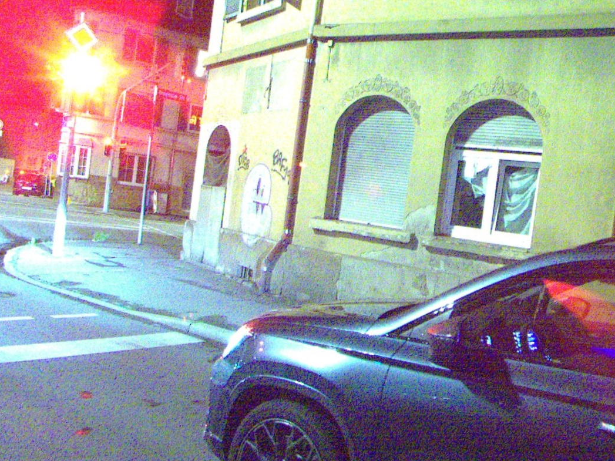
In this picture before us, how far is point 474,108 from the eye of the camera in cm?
740

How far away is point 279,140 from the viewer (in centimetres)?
957

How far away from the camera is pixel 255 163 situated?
1023 centimetres

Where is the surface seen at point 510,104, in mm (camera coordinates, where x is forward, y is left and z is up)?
(7191, -2629, 1572)

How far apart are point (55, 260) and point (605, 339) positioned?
1008 centimetres

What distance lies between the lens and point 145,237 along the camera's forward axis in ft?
60.4

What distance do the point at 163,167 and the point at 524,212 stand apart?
28.4 metres

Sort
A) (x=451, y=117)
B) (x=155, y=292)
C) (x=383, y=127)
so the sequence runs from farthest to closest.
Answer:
1. (x=155, y=292)
2. (x=383, y=127)
3. (x=451, y=117)

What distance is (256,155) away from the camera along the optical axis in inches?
403

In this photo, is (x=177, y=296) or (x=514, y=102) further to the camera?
(x=177, y=296)

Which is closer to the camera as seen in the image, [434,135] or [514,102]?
[514,102]

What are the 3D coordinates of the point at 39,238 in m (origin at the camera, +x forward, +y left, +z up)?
(15.02, 6.28, -0.17)

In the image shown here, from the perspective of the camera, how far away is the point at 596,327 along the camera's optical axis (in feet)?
10.3

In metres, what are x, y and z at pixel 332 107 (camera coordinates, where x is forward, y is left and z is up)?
(8.58, -0.39, 1.75)

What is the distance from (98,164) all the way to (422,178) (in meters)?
27.2

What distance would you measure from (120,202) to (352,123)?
26.0m

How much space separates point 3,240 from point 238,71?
260 inches

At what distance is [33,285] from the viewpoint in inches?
347

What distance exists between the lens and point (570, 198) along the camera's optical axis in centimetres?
652

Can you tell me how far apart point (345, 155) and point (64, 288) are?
14.2ft

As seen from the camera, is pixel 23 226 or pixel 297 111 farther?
pixel 23 226

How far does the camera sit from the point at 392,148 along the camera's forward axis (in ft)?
26.9

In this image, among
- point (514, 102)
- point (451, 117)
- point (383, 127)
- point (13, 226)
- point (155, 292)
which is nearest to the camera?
point (514, 102)
